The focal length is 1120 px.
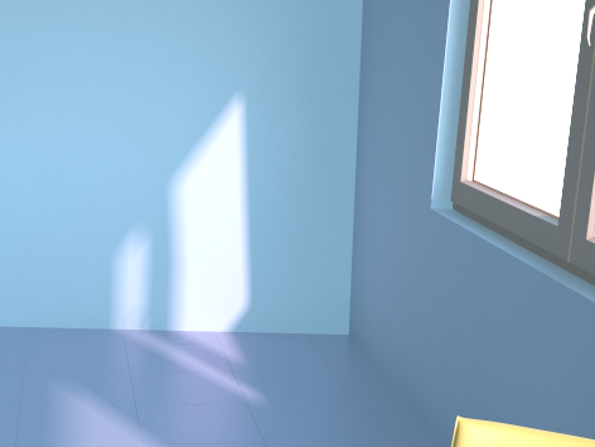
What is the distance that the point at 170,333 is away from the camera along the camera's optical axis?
15.2ft

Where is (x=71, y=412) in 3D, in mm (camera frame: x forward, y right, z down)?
(3656, -753, 627)

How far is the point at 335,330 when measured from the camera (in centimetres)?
478

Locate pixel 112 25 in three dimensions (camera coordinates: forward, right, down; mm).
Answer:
(4515, -746, -794)

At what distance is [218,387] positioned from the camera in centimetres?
401

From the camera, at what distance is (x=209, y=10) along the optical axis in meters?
4.59

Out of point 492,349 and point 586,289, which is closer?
point 586,289

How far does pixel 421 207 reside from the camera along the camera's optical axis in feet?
12.7

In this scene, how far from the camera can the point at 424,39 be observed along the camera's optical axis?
3915 mm

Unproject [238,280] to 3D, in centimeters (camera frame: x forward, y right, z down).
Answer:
(468, -25, 24)

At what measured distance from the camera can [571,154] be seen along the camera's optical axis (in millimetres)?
2896

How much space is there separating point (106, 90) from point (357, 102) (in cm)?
105

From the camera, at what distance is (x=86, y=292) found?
460 cm

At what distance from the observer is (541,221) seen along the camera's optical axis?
306 centimetres

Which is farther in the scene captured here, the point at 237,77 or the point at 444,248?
the point at 237,77

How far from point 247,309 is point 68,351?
81cm

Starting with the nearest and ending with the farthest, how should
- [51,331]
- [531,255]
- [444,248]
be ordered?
[531,255] < [444,248] < [51,331]

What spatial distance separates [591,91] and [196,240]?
2.19 metres

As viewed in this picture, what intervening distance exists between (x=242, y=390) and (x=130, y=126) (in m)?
1.24

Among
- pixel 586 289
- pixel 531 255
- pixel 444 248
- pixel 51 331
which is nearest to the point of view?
pixel 586 289

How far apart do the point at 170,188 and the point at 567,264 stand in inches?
81.7

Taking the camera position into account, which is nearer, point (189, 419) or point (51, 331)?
point (189, 419)

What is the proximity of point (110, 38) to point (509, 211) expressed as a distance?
6.50 feet
